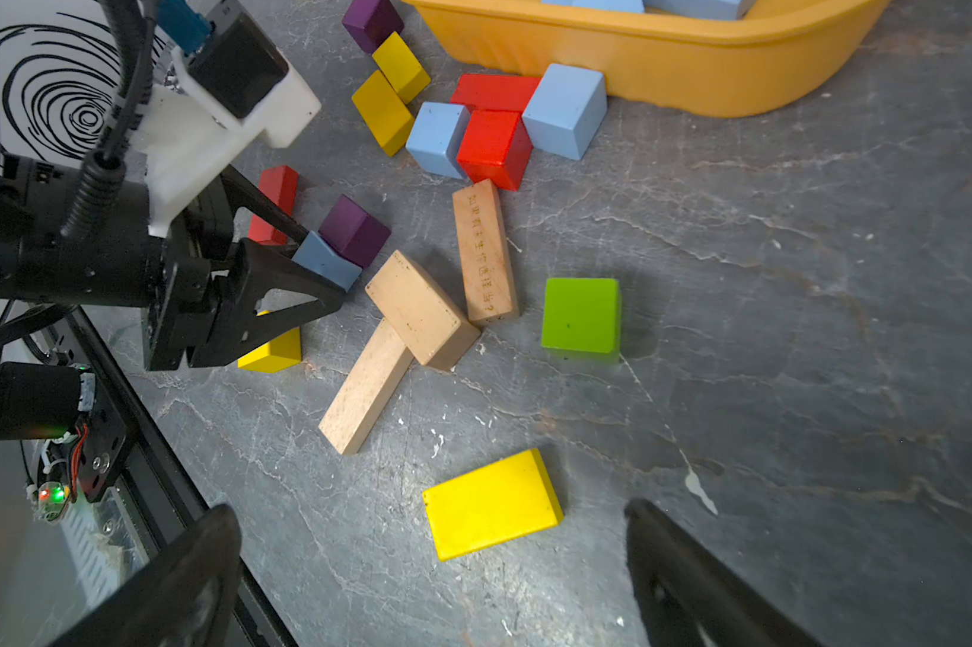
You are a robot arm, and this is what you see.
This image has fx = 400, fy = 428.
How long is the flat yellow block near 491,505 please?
6.2 centimetres
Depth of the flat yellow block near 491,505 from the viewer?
18.2 centimetres
